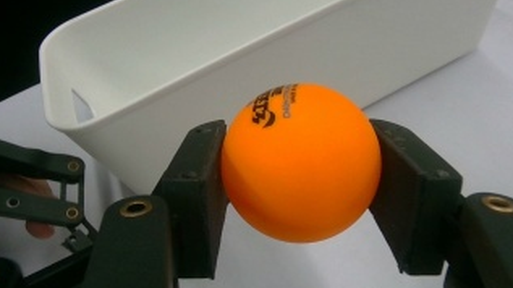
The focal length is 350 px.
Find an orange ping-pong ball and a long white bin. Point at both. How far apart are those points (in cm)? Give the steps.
Orange ping-pong ball: at (300, 160), depth ≈ 8.1 cm
Long white bin: at (253, 52), depth ≈ 16.7 cm
Gap across the image ≈ 5.3 cm
Depth gap = 16.7 - 8.1 = 8.6 cm
Distance = √(gap across the image² + depth gap²) = √(5.3² + 8.6²) = 10.1 cm
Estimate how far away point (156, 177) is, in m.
0.195
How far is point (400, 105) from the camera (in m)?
0.245
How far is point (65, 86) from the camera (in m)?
0.199
